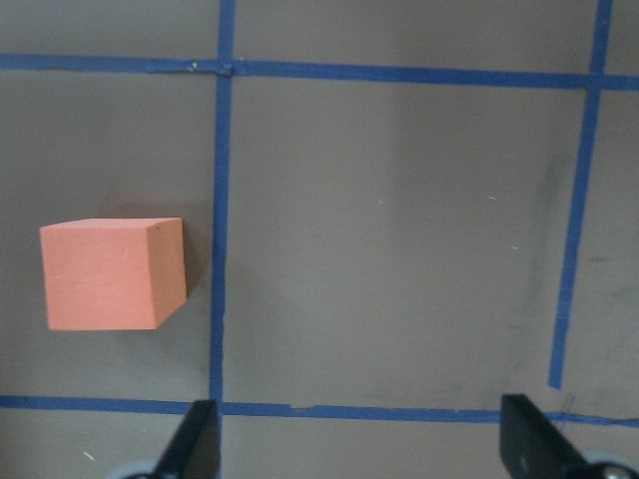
Tell me if the tool tip is pointed at the orange block with no more than 0.05 meters of miss. True or false?
False
i need the depth for the orange block
No need to be exact. Use a full sentence.
The orange block sits 0.26 meters from the camera.
